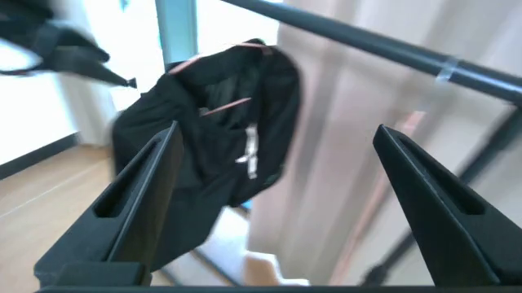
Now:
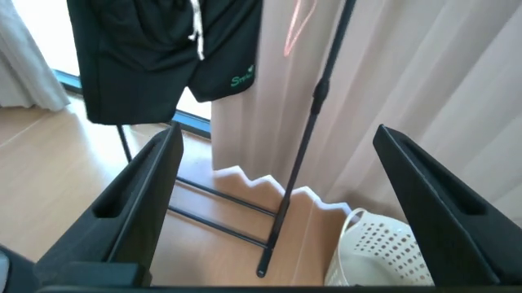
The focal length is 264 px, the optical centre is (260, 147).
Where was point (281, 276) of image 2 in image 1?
out of view
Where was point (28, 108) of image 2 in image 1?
[99, 147]
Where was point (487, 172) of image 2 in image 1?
out of view
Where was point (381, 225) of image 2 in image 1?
out of view
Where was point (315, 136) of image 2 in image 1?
[365, 261]
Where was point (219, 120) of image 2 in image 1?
[259, 211]
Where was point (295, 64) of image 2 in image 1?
[351, 185]
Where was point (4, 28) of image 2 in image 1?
[96, 85]
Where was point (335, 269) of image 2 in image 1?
out of view
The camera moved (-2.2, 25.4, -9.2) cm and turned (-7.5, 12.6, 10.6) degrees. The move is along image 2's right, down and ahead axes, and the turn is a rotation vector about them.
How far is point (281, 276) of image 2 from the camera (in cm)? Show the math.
Match in image 1: out of view, so can't triangulate
Estimated depth: about 109.3 cm
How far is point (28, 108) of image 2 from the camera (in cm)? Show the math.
Match in image 1: (99, 147)
Lens distortion: too large to triangulate
Estimated depth: about 154.8 cm
